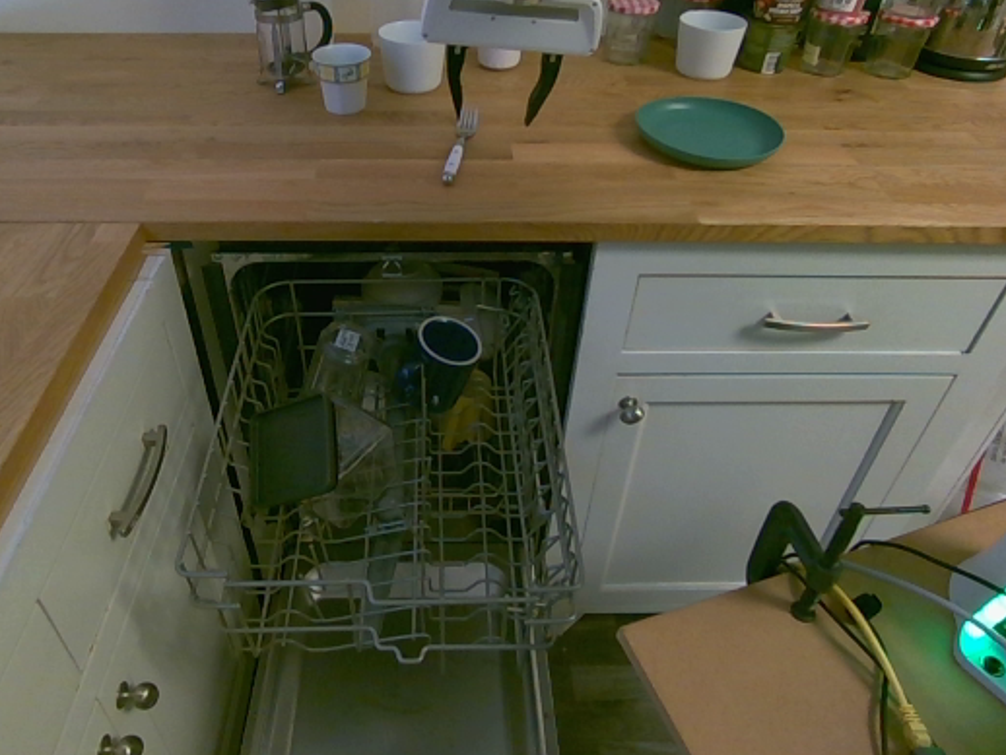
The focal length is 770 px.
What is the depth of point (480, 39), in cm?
85.7
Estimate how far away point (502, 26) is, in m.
0.846
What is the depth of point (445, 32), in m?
0.852
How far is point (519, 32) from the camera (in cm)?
84.9
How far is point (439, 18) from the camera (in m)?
0.842
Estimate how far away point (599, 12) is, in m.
0.827
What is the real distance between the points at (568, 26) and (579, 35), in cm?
1.8
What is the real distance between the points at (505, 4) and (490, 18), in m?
0.021
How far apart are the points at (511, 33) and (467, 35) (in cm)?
4.9
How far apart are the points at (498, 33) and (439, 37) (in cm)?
6.4
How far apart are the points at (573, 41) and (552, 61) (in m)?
0.034
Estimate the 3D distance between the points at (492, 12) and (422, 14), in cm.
7.6
